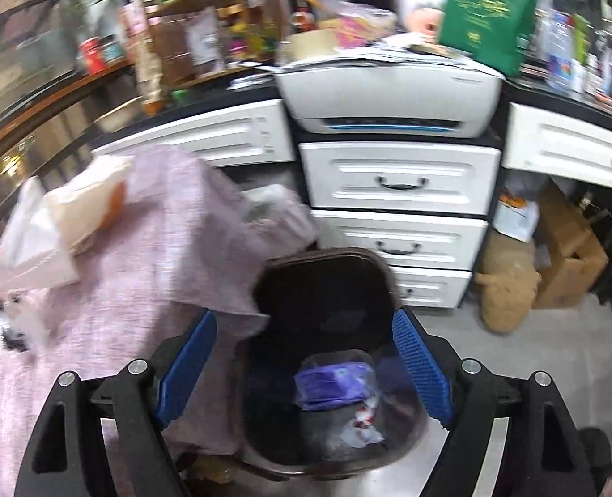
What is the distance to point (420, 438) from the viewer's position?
20.3cm

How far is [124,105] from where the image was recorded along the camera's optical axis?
2.061 ft

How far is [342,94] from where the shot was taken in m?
0.435

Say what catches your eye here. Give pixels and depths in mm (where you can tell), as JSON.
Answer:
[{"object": "pale floor", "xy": [529, 344], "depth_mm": 662}, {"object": "crumpled purple wrapper", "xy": [332, 380], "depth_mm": 501}, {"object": "green printed bag", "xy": [488, 5]}, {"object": "mauve woven cloth", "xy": [125, 300], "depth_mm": 175}, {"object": "white printer", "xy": [389, 99], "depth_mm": 417}]

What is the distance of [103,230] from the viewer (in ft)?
0.865

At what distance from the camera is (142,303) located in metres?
0.171

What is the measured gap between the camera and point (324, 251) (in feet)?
1.364

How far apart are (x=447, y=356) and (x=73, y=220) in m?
0.290

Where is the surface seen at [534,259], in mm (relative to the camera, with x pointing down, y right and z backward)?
(46, 805, -724)

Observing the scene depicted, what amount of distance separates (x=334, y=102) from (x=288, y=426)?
23.93 inches

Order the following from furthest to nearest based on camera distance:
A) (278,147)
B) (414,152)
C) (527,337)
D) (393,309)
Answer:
(527,337), (278,147), (414,152), (393,309)

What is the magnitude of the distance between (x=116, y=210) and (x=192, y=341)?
0.248m

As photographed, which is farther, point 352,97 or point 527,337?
point 527,337

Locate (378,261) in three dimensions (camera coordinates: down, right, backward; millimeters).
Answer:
(18, 102, -379)

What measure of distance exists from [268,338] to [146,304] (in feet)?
0.949

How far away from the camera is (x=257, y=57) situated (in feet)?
1.934

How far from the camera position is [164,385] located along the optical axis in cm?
6.7

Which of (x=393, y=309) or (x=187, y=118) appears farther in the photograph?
(x=187, y=118)
